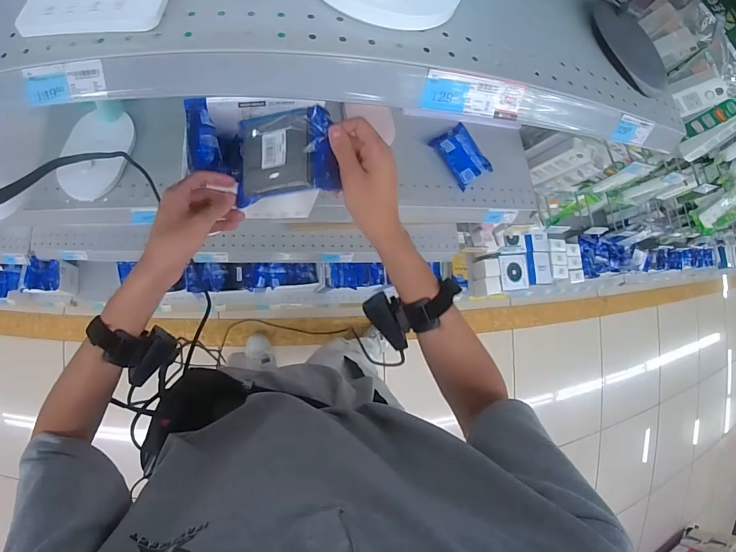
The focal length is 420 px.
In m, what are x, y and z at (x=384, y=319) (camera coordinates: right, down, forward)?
(0.020, 0.050, 0.477)

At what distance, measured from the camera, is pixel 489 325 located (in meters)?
1.74

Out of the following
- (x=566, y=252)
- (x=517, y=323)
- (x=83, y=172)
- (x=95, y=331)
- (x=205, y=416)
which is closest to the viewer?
(x=95, y=331)

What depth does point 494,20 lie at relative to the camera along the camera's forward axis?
367 millimetres

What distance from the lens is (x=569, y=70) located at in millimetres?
383

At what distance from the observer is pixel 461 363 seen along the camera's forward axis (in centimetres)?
43.5

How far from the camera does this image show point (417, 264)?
440 mm

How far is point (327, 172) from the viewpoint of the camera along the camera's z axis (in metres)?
0.42

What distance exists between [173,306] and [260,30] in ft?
3.92

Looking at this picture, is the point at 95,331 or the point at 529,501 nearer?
the point at 529,501

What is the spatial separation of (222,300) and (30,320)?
83.5 centimetres

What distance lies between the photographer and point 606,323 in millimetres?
1919

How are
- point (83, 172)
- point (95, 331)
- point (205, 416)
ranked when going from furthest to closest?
point (83, 172), point (205, 416), point (95, 331)

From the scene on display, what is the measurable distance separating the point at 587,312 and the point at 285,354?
147.9 centimetres

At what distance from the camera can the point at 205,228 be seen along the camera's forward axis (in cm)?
40.4

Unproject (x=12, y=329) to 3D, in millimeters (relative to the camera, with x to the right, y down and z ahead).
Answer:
(-1401, 257, 1205)

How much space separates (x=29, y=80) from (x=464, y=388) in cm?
53.2

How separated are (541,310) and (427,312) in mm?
1522

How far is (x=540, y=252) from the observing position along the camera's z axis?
5.193ft

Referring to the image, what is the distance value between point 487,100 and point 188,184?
0.33 meters

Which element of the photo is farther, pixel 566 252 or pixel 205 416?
pixel 566 252

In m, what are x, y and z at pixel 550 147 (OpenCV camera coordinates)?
(0.417, -0.274, 0.834)
